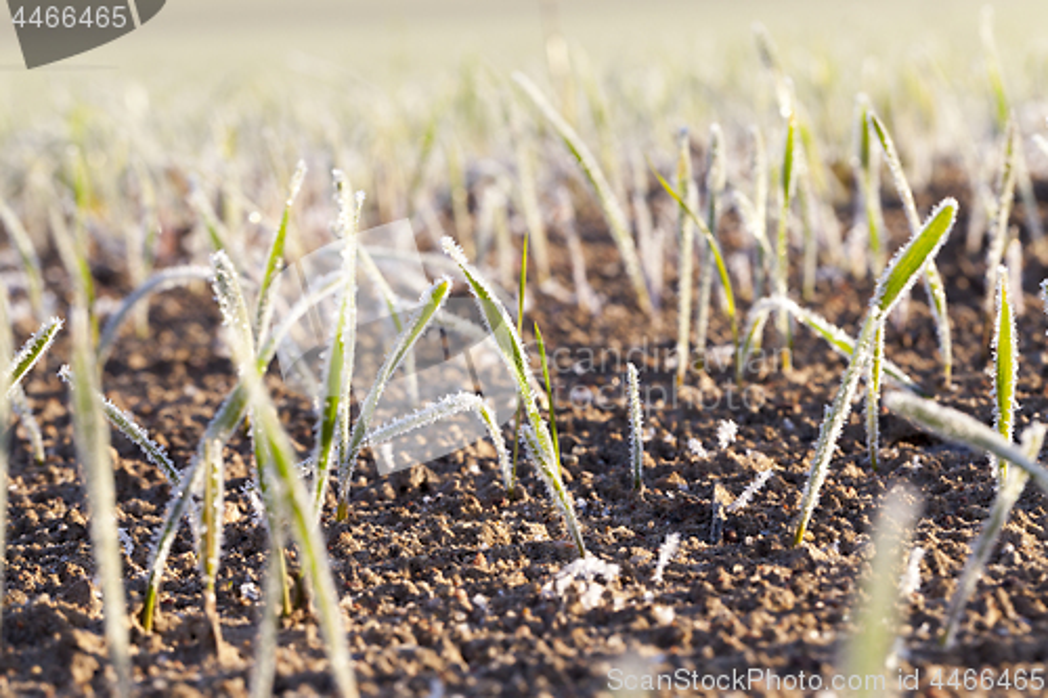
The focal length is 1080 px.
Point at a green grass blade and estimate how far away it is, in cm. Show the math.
Location: (101, 499)
Edge pixels: (76, 307), (126, 692)
Span in pixels = √((126 - 76)² + (692 - 307)²) = 388 px
Physical span ≈ 6.5 cm
Depth = focal length × physical span / span in pixels = 1080 × 6.5 / 388 = 18.1 cm
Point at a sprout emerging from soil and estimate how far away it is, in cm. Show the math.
Location: (866, 338)
Edge pixels: (795, 543), (946, 200)
Span in pixels = √((946 - 795)² + (543 - 200)²) = 375 px
Physical span ≈ 8.4 cm
Depth = focal length × physical span / span in pixels = 1080 × 8.4 / 375 = 24.2 cm
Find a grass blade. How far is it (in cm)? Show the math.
Location: (281, 474)
Edge pixels: (214, 256), (353, 692)
Span in pixels = √((353 - 214)² + (692 - 256)²) = 458 px
Physical span ≈ 8.2 cm
Depth = focal length × physical span / span in pixels = 1080 × 8.2 / 458 = 19.3 cm
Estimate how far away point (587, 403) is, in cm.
33.8
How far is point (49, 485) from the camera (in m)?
0.307
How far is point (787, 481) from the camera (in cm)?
28.3
